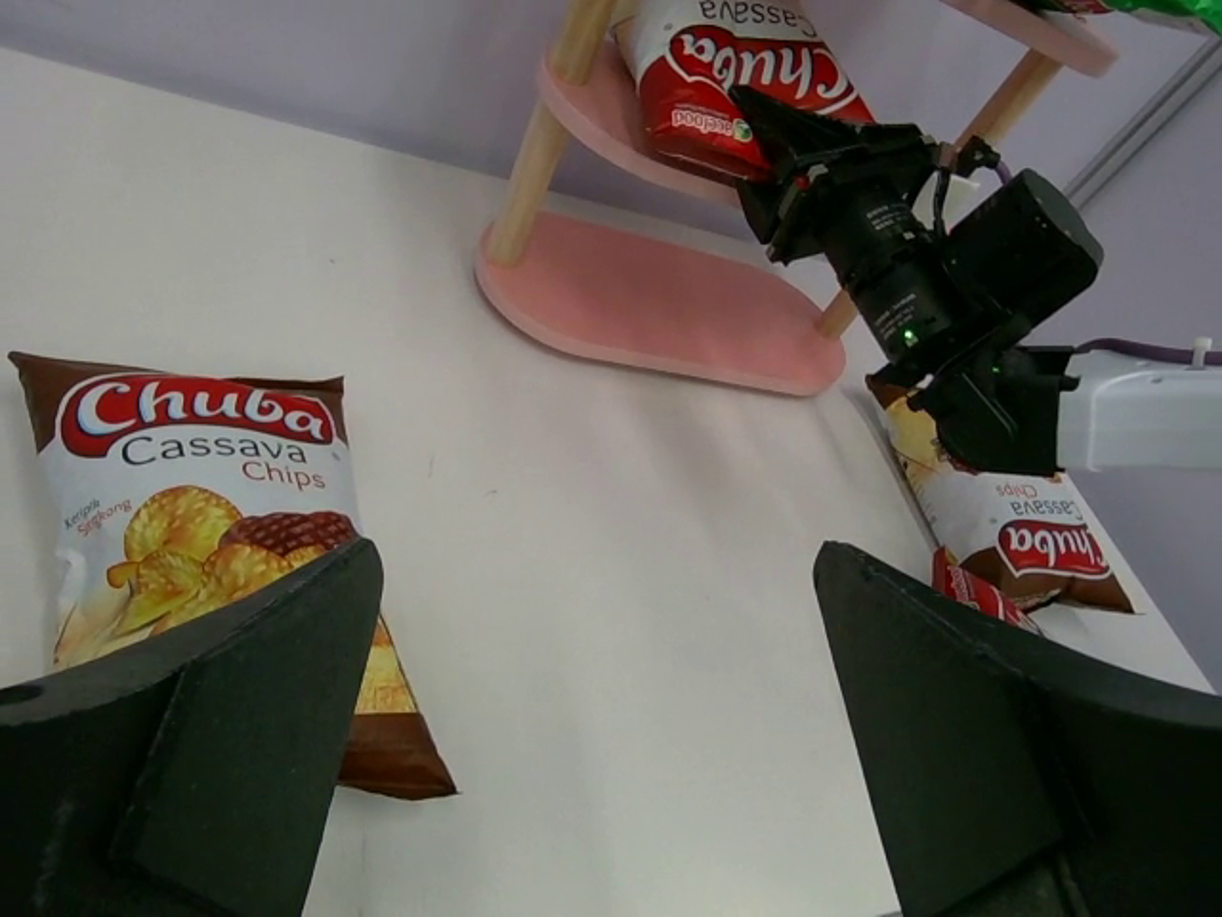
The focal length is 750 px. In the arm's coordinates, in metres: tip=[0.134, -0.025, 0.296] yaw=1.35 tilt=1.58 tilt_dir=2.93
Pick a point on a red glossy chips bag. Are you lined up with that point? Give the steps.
Red glossy chips bag: at (694, 48)
Spot straight below the gripper: (371, 874)
Error right in the image ~ 0.066 m
Error up in the image ~ 0.422 m
Image right, in the arm's axes = (cos(yaw), sin(yaw)) = (cos(1.35), sin(1.35)) = (0.219, 0.976)
Image up, in the arm's axes = (-sin(yaw), cos(yaw)) = (-0.976, 0.219)
Move = error right * image right + error up * image up = 0.066 * (0.219, 0.976) + 0.422 * (-0.976, 0.219) = (-0.397, 0.157) m
Target = tip + move = (0.134, -0.025) + (-0.397, 0.157) = (-0.263, 0.132) m
Length of the move = sqrt((-0.397)**2 + 0.157**2) = 0.427 m
Lined up (within 0.02 m)? 0.427 >= 0.02, so no
